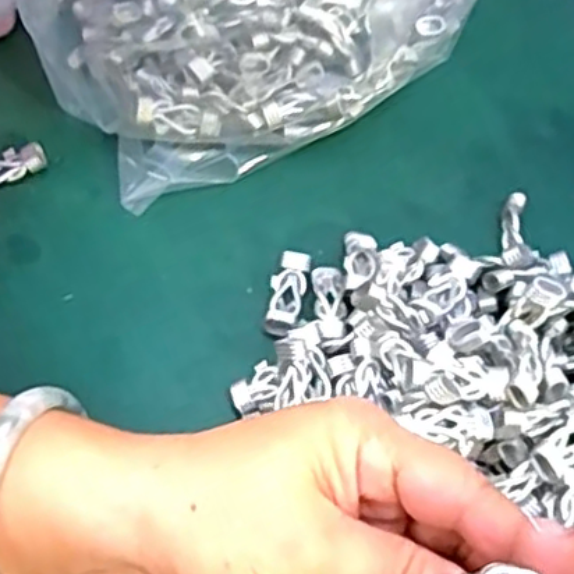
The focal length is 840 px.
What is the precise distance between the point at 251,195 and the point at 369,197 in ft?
0.201

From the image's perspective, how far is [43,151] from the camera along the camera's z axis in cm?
43.9

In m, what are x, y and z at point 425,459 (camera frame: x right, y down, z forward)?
(0.038, 0.047, 0.227)

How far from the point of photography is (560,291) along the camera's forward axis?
14.26 inches

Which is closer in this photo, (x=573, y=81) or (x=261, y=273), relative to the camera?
(x=261, y=273)

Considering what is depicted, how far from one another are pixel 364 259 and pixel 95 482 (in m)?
0.203

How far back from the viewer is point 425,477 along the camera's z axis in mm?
225

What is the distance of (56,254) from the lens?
0.418 m

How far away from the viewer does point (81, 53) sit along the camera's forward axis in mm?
459

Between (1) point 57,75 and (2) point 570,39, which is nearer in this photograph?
(1) point 57,75

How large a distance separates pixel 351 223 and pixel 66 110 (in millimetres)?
161

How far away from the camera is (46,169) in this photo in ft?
1.439

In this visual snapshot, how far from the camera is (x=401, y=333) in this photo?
376mm

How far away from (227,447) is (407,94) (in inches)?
11.96

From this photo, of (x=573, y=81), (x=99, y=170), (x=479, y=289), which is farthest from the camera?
(x=573, y=81)

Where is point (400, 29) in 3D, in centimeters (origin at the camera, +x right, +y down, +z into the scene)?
(6.1, -13.7, 45.9)

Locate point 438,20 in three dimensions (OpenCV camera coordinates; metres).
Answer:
(0.081, -0.143, 0.462)

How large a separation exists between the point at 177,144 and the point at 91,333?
0.366 ft

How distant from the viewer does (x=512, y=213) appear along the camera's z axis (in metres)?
0.422

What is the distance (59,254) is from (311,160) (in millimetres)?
140

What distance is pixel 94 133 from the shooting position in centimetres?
44.5

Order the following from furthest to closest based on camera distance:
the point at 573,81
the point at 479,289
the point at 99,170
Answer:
1. the point at 573,81
2. the point at 99,170
3. the point at 479,289
